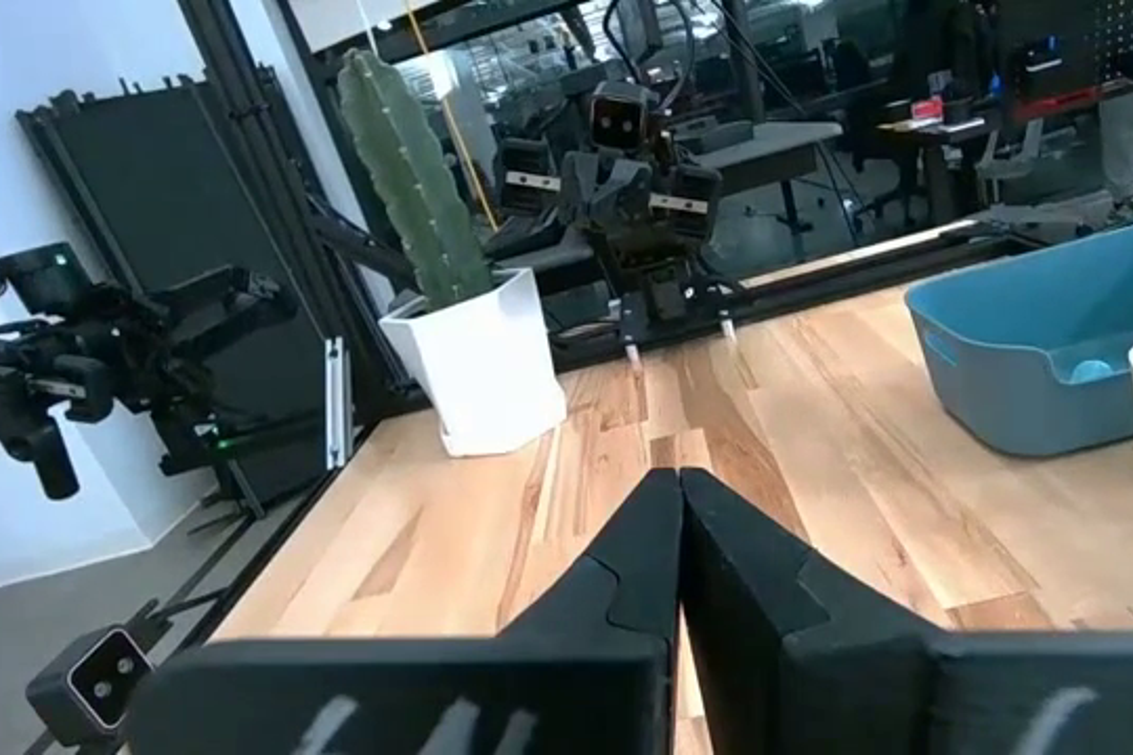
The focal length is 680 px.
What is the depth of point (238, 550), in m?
0.58
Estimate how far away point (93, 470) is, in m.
2.60
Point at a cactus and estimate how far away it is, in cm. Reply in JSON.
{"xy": [399, 147], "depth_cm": 56.4}
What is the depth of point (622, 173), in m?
0.53
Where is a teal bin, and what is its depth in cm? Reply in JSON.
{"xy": [1033, 321], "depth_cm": 48.1}
